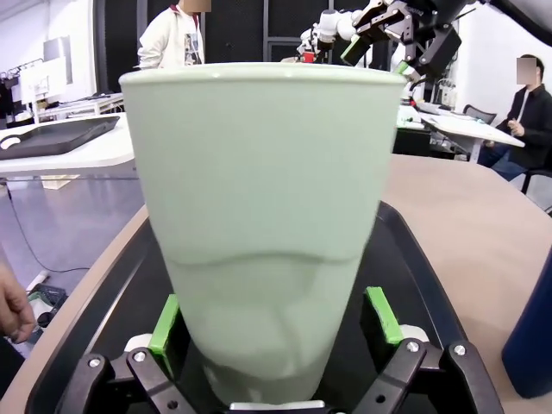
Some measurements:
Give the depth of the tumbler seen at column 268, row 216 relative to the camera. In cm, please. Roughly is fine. About 7 cm
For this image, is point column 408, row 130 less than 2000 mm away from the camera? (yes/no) Yes
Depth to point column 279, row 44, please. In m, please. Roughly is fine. About 3.89 m
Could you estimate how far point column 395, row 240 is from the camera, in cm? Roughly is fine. About 30 cm
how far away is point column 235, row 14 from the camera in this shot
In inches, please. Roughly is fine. About 146 in
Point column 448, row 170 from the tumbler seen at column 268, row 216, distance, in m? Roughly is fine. About 0.55 m
